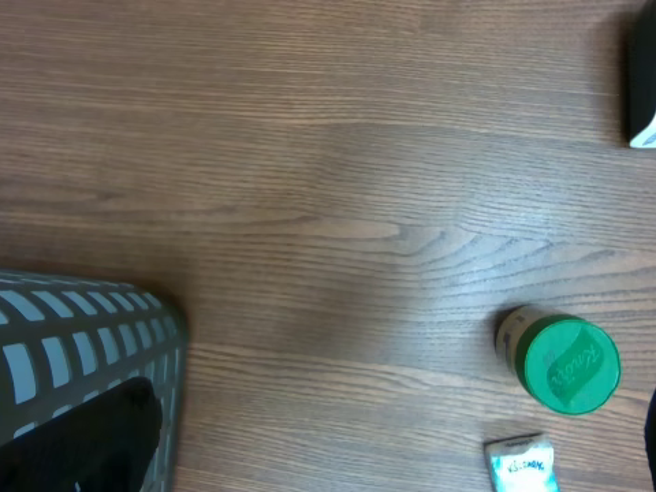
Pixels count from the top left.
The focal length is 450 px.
(1) Along the line the hand is pointing, how far ahead of the fingertips does the grey basket located at 48,336 lie? Give it in mm.
Solution: 91
(2) Is the grey basket located at 48,336 on the gripper's right or left side?
Solution: left
